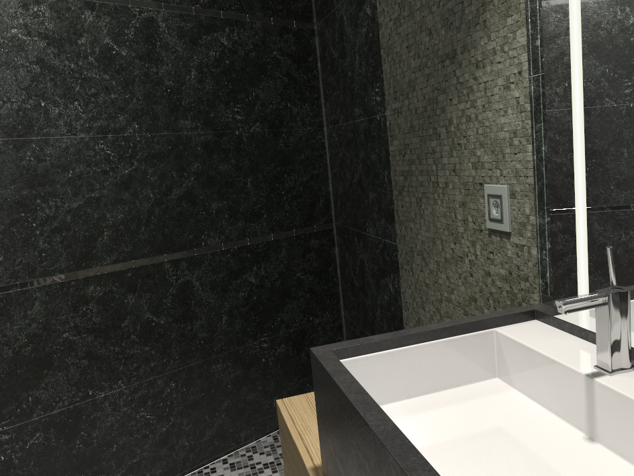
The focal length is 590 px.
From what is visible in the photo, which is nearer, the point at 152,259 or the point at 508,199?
the point at 508,199

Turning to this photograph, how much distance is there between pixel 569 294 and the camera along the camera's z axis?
1.28m

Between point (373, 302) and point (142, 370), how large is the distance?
43.3 inches

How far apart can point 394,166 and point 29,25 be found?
1.51 m

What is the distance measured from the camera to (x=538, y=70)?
1360 millimetres

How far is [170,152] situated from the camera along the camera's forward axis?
2836 mm

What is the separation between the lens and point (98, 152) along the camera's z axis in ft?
8.65

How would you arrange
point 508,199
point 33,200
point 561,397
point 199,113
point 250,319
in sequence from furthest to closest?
point 250,319 > point 199,113 > point 33,200 > point 508,199 > point 561,397

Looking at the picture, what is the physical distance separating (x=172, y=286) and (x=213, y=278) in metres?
0.21

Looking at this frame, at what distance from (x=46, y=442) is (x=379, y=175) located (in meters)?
1.75

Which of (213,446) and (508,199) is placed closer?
(508,199)

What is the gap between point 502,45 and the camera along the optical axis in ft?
4.92

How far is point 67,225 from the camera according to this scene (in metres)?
2.57

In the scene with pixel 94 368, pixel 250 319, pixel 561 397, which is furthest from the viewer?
pixel 250 319

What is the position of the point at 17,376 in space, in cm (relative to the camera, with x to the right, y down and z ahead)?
(-115, 54, 249)

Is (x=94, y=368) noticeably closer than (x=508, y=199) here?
No

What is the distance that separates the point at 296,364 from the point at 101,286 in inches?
46.1

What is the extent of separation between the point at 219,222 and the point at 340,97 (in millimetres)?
882

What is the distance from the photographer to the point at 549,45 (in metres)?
1.24

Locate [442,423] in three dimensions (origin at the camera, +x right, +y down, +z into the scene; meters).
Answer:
(0.26, 0.39, 1.22)

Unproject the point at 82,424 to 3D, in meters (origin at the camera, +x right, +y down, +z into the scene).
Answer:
(-0.97, 0.79, 2.65)

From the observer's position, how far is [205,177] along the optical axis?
116 inches

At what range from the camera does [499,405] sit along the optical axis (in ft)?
4.14
